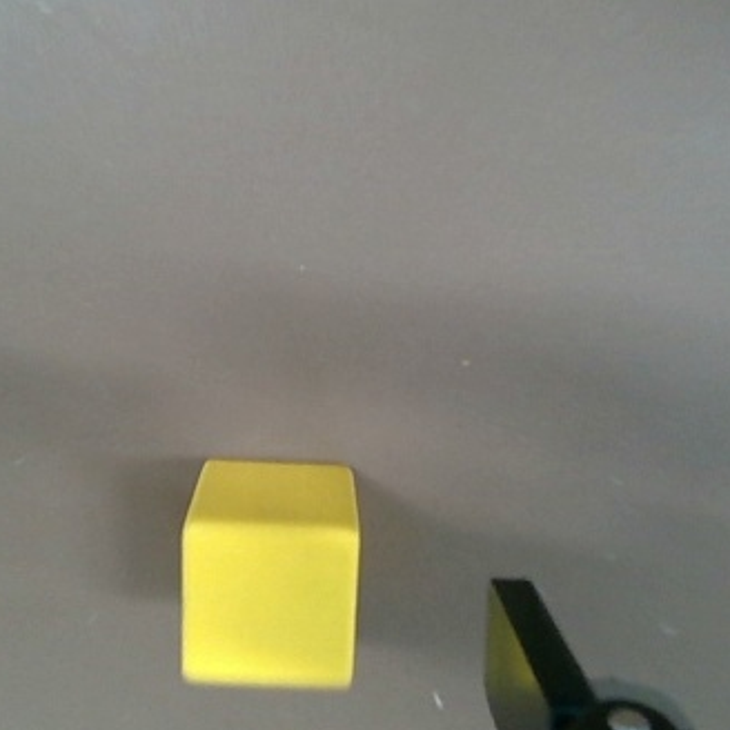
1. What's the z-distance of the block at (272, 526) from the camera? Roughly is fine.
approximately 0.23 m
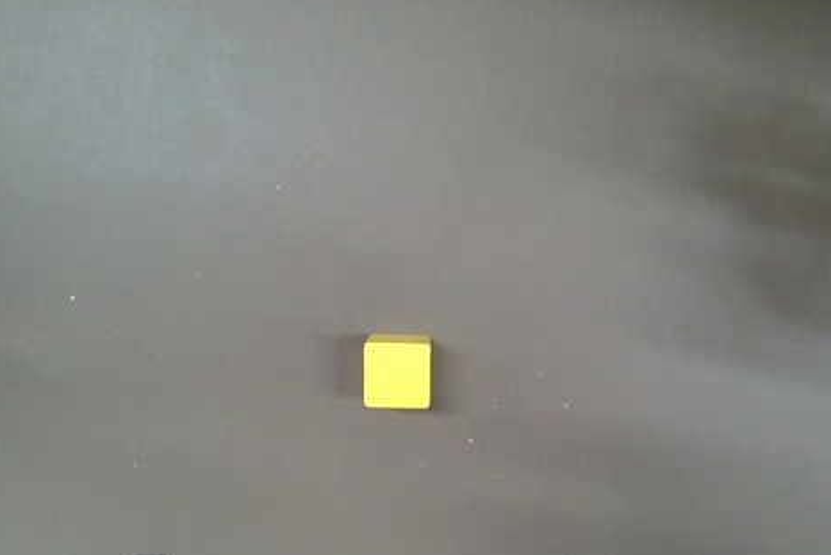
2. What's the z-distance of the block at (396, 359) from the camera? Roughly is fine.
approximately 0.51 m
